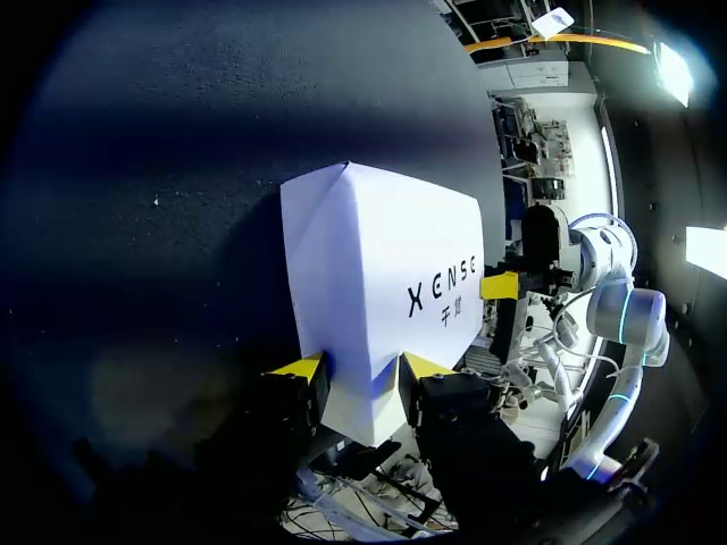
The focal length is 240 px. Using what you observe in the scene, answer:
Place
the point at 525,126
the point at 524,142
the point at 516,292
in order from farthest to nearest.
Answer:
the point at 525,126 → the point at 524,142 → the point at 516,292

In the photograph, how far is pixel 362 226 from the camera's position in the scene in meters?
0.090

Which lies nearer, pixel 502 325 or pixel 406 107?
pixel 406 107

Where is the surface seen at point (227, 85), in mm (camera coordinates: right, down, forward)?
(-67, -89, 77)

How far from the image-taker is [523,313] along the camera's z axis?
1434 millimetres

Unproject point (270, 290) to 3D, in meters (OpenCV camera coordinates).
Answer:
(-0.046, 0.011, 0.111)

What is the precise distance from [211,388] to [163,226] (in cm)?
7.6

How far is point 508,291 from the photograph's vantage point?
0.726 ft

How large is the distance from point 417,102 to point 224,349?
0.269m

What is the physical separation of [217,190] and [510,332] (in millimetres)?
1438

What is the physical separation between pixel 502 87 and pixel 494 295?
4.641 meters

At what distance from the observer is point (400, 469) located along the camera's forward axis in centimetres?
180.7

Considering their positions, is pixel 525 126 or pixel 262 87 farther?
pixel 525 126

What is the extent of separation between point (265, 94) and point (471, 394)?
0.537 feet

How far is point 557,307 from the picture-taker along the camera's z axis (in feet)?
3.541

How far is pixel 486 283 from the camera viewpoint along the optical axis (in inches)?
9.19

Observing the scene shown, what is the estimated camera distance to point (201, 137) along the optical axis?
0.076 meters

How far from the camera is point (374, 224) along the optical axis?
95mm

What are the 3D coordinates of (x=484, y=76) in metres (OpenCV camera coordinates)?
(1.923, -3.083, 2.596)

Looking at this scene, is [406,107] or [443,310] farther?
[406,107]

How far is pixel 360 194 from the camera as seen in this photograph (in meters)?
0.089

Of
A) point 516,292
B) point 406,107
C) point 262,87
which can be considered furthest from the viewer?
point 516,292

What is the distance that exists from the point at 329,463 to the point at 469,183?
1116mm
